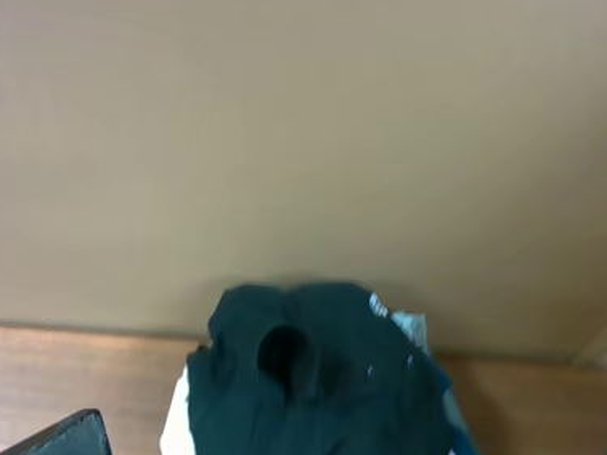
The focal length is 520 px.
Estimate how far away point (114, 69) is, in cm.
36.0
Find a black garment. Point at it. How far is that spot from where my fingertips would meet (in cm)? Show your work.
Where the fingertips would meet: pixel (369, 437), depth ≈ 9.5 cm
Black garment: pixel (320, 430), depth ≈ 41.9 cm
Ahead = object depth − fingertip depth = 41.9 − 9.5 = 32.4 cm
Right of the fingertips ≈ -4.0 cm
Down from the fingertips ≈ 11.3 cm
Distance = √(ahead² + right² + down²) = √(32.4² + (-4.0)² + 11.3²) = 34.5 cm
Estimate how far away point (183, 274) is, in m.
0.544
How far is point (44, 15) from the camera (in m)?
0.330
